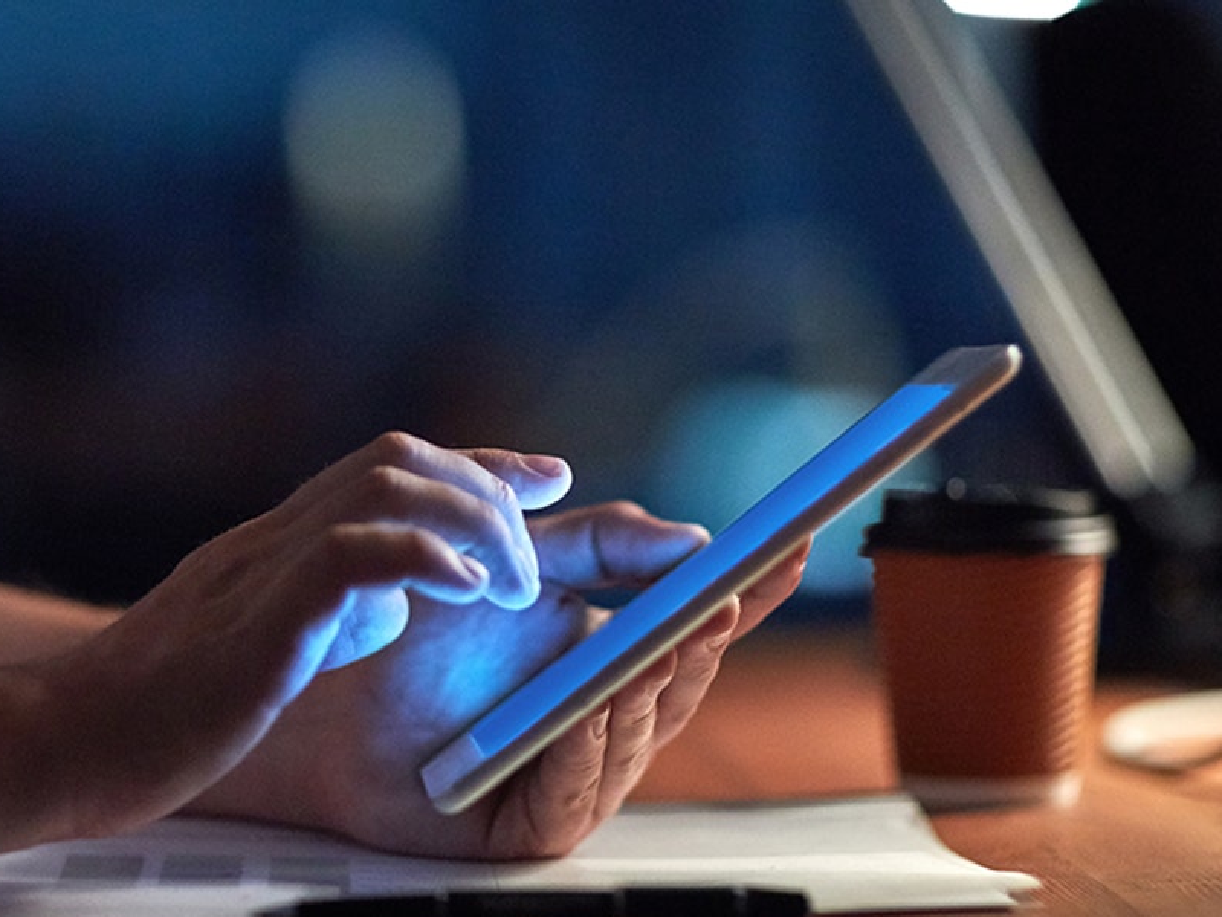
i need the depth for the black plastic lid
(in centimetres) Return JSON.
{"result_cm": 78.4}

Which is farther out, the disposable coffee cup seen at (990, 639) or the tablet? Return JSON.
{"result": "disposable coffee cup"}

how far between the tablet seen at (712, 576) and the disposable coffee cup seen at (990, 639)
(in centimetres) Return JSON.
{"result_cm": 21.4}

